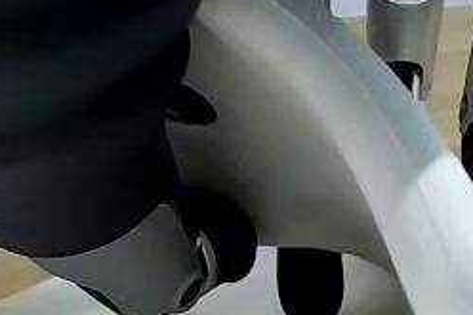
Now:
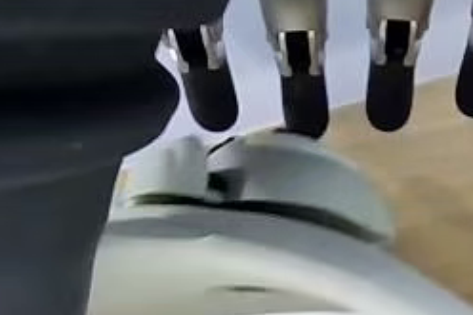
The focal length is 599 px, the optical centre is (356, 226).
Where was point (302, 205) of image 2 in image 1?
moved
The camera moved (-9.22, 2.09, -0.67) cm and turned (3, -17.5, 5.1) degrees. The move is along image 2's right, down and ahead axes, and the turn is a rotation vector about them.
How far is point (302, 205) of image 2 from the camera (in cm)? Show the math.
Match in image 1: it moved, so can't triangulate
Estimated depth ≈ 10.7 cm
